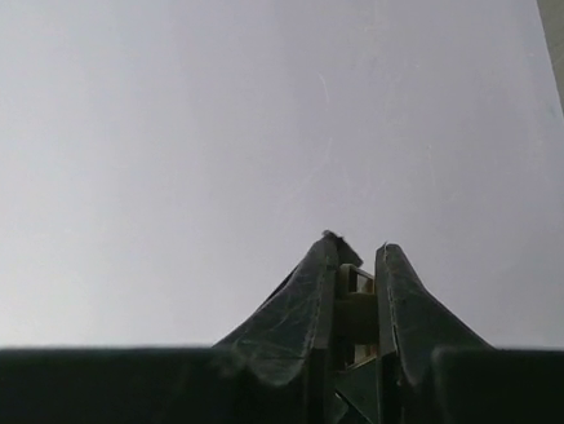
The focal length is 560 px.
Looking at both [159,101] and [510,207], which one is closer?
[510,207]

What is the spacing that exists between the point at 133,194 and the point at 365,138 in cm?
33.8

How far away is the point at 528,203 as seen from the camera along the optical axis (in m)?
0.757

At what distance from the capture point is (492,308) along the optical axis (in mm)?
765

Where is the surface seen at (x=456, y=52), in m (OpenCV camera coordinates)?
(0.251, -0.230, 0.770)

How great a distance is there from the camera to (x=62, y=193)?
2.765 ft

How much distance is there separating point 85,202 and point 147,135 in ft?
0.421

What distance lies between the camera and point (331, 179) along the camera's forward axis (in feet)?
2.603

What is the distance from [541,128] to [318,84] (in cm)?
32.8

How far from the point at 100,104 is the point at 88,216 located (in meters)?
0.160

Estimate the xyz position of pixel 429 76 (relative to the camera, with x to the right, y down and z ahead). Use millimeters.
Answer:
(212, -194, 775)

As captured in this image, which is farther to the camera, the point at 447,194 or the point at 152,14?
the point at 152,14

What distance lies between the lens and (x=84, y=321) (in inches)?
32.99

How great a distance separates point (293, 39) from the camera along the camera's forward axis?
800 millimetres

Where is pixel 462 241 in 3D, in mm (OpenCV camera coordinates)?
(258, 42, 769)

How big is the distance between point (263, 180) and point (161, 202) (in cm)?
14.7

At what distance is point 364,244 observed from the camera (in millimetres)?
787

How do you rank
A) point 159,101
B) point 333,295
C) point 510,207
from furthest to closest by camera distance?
1. point 159,101
2. point 510,207
3. point 333,295

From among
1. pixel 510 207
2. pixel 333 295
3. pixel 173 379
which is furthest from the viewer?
pixel 510 207

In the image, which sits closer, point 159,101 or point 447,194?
point 447,194

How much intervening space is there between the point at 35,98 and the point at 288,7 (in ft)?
1.255

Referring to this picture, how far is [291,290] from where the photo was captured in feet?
0.354

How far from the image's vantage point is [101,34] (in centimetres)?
83.6
